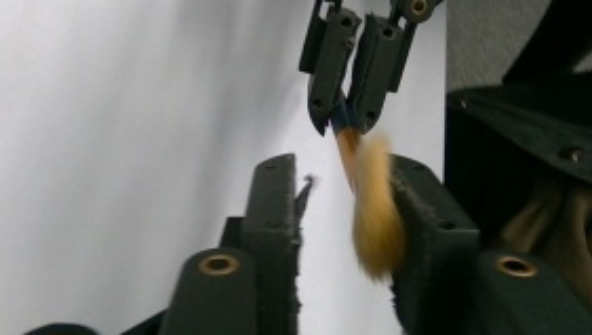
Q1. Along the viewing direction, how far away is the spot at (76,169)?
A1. About 0.208 m

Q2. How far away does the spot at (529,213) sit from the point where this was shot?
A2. About 0.318 m

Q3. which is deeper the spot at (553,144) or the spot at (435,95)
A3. The spot at (553,144)

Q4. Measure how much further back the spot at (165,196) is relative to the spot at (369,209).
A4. About 0.121 m

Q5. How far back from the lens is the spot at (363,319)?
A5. About 0.210 m

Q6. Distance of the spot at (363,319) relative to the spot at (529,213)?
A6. About 0.175 m

